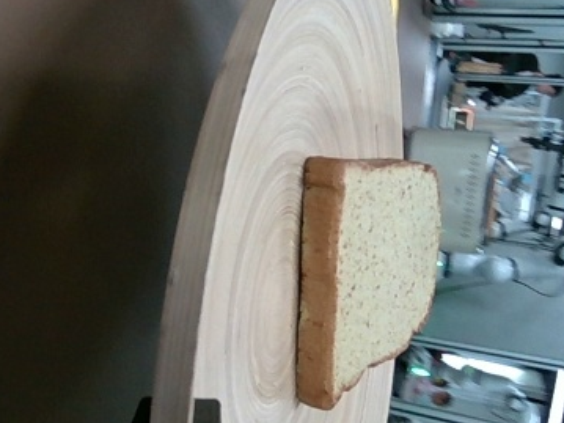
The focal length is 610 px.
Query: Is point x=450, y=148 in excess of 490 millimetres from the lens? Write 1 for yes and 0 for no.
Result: 1
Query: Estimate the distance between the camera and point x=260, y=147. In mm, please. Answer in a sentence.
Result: As far as I can tell, point x=260, y=147 is 223 millimetres from the camera.
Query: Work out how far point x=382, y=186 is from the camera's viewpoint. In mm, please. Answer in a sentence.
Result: In this image, the depth of point x=382, y=186 is roughly 315 millimetres.
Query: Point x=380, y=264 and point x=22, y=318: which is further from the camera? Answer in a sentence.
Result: Of the two, point x=380, y=264 and point x=22, y=318, the farther is point x=380, y=264.
